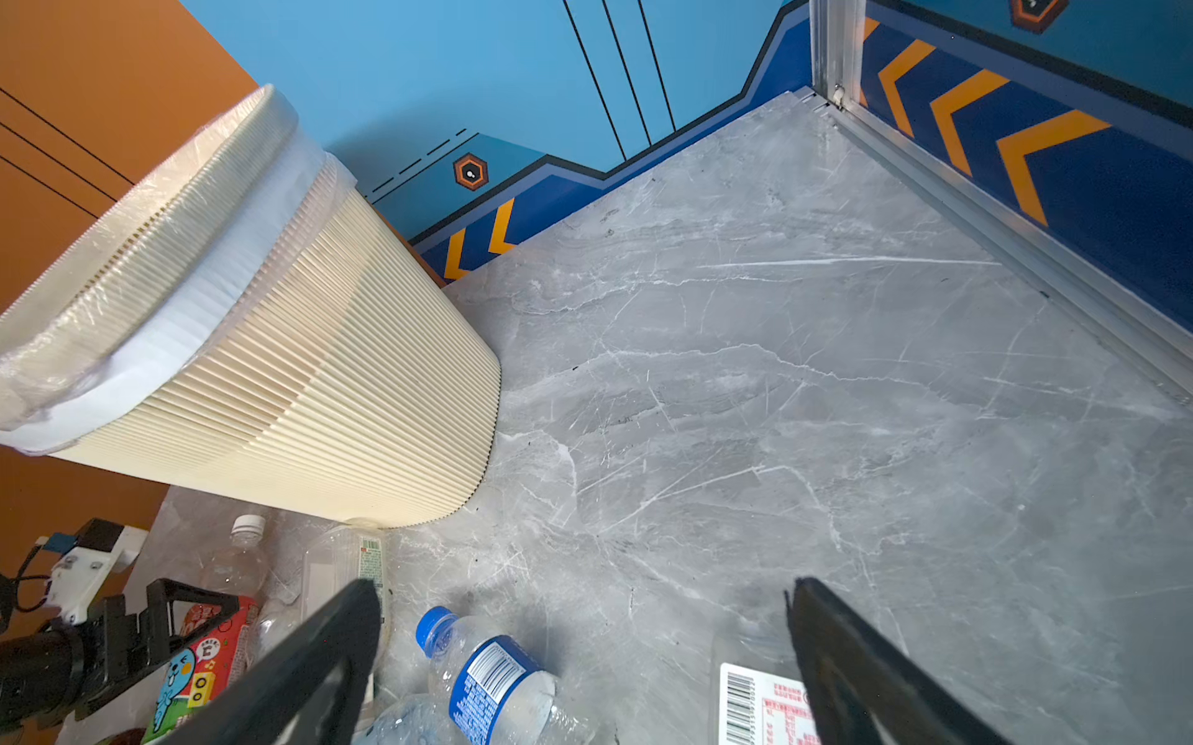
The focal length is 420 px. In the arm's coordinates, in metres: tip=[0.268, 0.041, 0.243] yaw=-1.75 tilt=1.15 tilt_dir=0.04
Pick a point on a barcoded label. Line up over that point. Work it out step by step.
Barcoded label: at (764, 709)
Going straight down, the gripper lands at: (741, 653)
Error right in the image ≈ 0.013 m
Error up in the image ≈ -0.024 m
Image right, in the arm's axes = (cos(yaw), sin(yaw)) = (cos(-1.75), sin(-1.75)) = (-0.178, -0.984)
Image up, in the arm's axes = (-sin(yaw), cos(yaw)) = (0.984, -0.178)
Move = error right × image right + error up × image up = 0.013 × (-0.178, -0.984) + (-0.024) × (0.984, -0.178) = (-0.026, -0.009) m
Target = tip + move = (0.268, 0.041) + (-0.026, -0.009) = (0.242, 0.032) m
Distance to move = √((-0.026)² + (-0.009)²) = 0.028 m
Lined up to begin with (within 0.02 m)? 0.028 ≥ 0.02, so no
